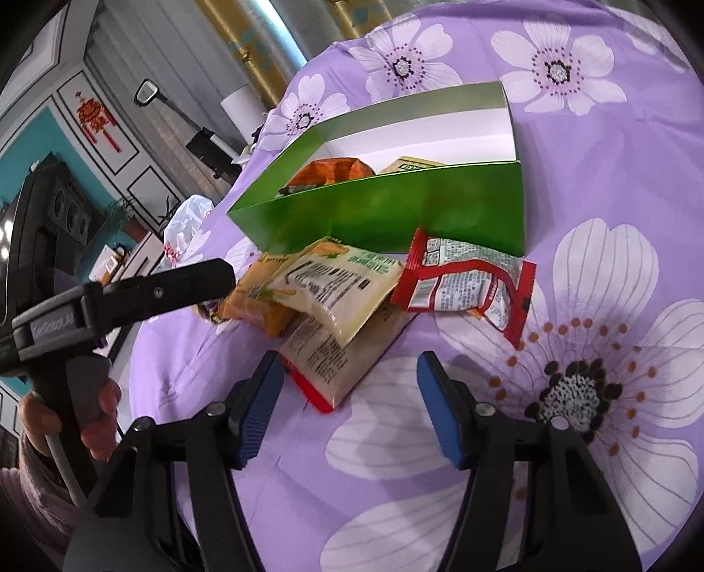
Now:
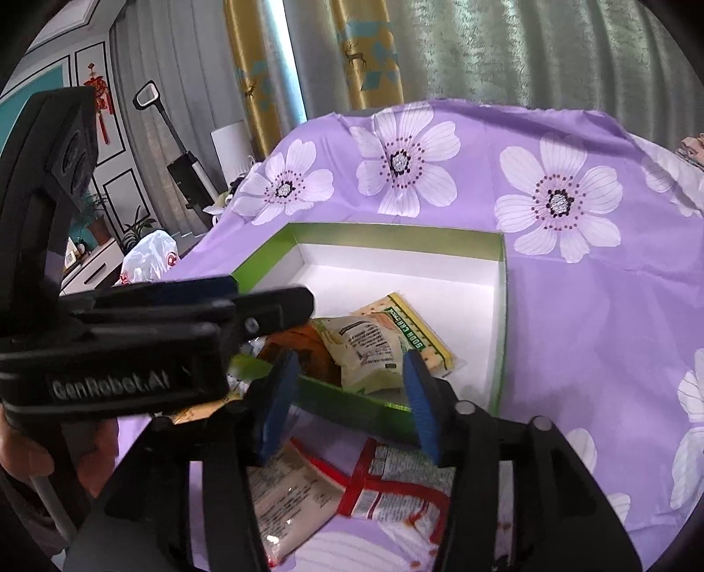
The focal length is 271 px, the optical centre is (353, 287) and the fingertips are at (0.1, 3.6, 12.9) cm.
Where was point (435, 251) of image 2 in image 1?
[443, 111]
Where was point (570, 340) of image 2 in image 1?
[591, 172]
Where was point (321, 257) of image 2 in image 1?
[347, 147]
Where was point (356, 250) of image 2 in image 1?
[376, 130]
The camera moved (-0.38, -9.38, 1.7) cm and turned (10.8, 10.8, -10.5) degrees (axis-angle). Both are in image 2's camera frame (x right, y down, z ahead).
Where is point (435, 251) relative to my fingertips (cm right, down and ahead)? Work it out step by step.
Same point in image 1: (443, 111)
Lens distortion: too large to triangulate
Depth ~ 28.3 cm
Right of the camera ~ 8.9 cm
Down from the camera ~ -4.0 cm
Offset = (right, down, depth) - fingertips = (8.9, -4.0, 28.3) - (0.1, 3.6, 12.9) = (8.8, -7.6, 15.4) cm
Would the fingertips close on that exact spot? no
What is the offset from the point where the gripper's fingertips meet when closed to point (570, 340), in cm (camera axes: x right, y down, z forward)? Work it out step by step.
Same point in image 1: (591, 172)
Lens distortion: too large to triangulate
Depth ~ 19.4 cm
Right of the camera ~ 20.9 cm
Down from the camera ~ 5.1 cm
Offset = (right, down, depth) - fingertips = (20.9, 5.1, 19.4) - (0.1, 3.6, 12.9) = (20.8, 1.5, 6.5) cm
Would the fingertips close on that exact spot? no
